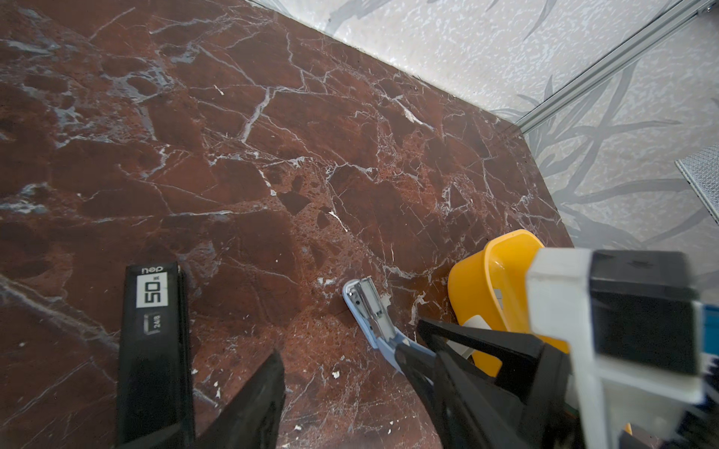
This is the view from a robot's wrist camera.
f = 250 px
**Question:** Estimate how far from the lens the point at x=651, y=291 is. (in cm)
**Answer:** 7.7 cm.

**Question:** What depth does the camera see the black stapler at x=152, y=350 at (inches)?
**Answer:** 4.9 in.

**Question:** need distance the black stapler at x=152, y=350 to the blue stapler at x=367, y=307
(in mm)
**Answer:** 145 mm.

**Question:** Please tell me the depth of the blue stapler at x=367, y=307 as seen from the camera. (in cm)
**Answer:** 21.8 cm.

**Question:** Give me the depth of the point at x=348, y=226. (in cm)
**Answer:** 27.0 cm.

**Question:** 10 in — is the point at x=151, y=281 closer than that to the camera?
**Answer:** Yes.

